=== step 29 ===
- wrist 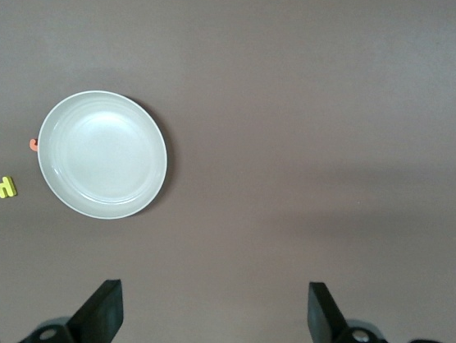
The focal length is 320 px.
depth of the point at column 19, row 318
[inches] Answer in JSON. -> {"answer_in": 23.0}
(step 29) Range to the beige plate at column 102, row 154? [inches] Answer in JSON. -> {"answer_in": 20.1}
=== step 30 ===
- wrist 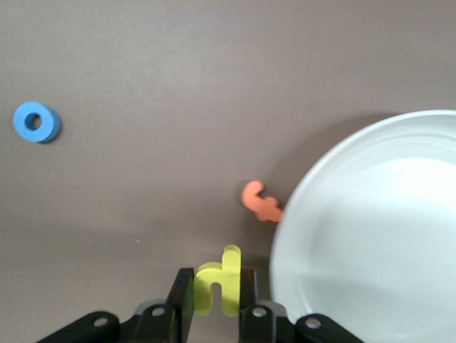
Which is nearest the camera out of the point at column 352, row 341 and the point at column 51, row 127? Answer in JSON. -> {"answer": "point at column 352, row 341"}
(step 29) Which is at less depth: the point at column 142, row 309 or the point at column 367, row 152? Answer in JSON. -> {"answer": "point at column 367, row 152"}
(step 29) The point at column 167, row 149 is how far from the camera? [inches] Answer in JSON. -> {"answer_in": 19.9}
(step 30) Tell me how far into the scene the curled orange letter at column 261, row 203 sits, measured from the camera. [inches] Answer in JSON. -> {"answer_in": 8.1}
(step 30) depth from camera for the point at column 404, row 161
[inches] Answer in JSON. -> {"answer_in": 8.1}
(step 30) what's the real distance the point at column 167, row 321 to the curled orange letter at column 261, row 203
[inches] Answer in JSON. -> {"answer_in": 4.2}
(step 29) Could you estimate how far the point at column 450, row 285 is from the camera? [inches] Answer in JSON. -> {"answer_in": 21.0}
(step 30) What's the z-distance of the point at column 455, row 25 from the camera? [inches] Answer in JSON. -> {"answer_in": 7.9}
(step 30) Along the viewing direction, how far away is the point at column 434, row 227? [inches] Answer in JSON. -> {"answer_in": 8.3}
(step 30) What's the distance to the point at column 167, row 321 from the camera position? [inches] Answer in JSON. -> {"answer_in": 4.5}
